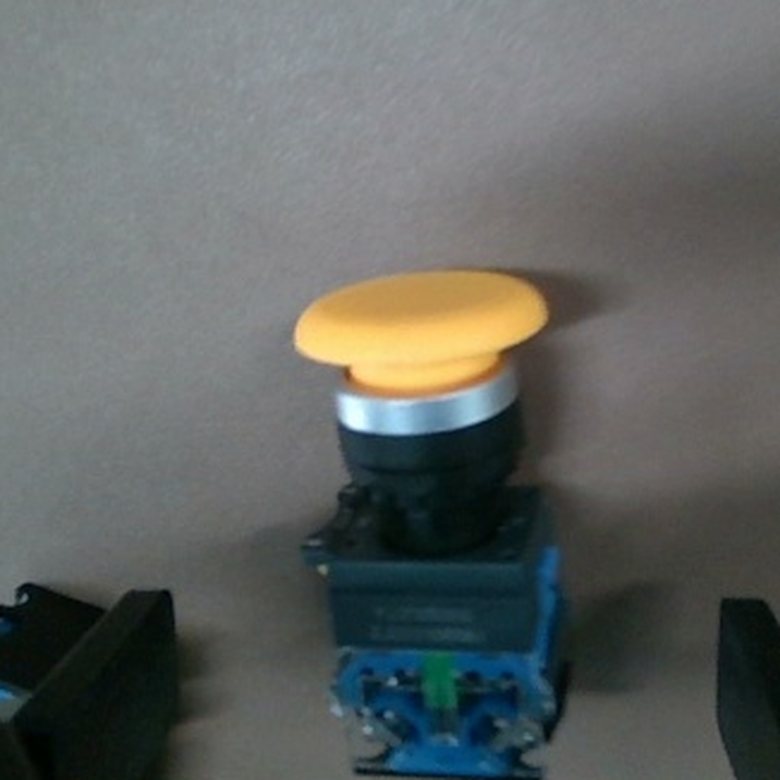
In my own camera frame, to point at the loose yellow button located at (434,491) I have to go up.
